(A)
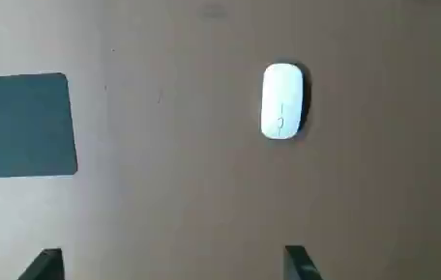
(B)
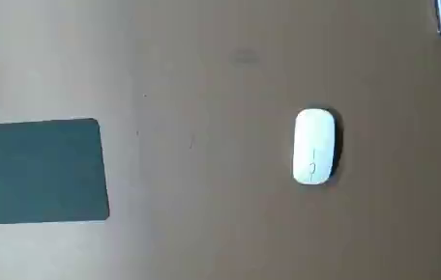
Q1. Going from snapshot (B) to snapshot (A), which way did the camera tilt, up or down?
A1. Down.

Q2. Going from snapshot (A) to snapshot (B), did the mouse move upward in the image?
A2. No.

